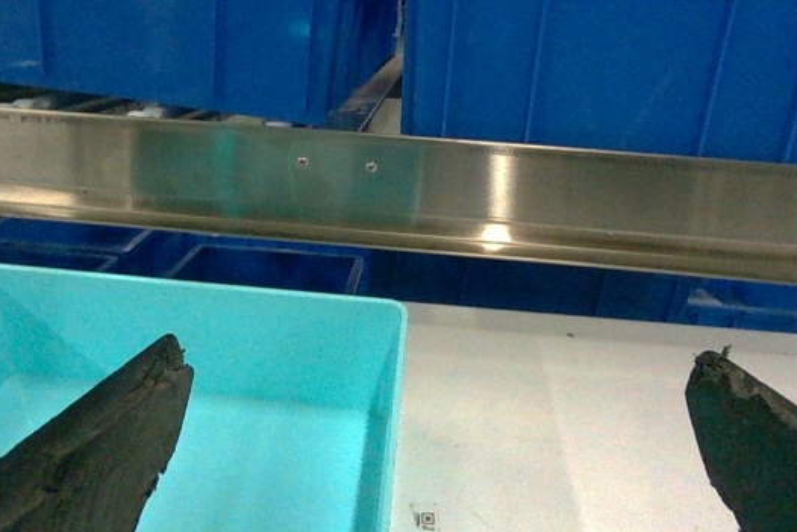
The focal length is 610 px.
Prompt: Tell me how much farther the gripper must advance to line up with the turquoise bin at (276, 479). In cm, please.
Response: The turquoise bin at (276, 479) is 18.7 cm ahead.

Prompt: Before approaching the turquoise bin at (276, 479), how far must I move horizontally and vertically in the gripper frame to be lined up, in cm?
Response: Go 8.4 cm left and 28.7 cm down.

